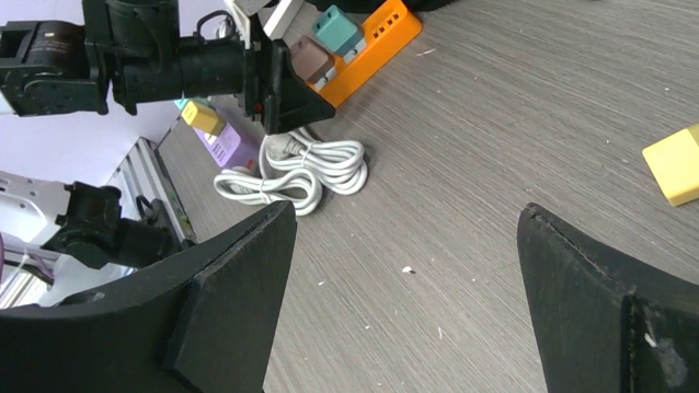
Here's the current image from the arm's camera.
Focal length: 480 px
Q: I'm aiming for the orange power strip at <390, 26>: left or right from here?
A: Left
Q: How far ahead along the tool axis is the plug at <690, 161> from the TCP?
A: Around 10.7 centimetres
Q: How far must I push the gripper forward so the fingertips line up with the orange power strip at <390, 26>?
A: Around 37.2 centimetres
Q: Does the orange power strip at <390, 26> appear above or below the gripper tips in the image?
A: Above
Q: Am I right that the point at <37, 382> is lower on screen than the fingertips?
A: Yes
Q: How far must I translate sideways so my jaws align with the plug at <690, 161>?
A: Right by 18.1 centimetres
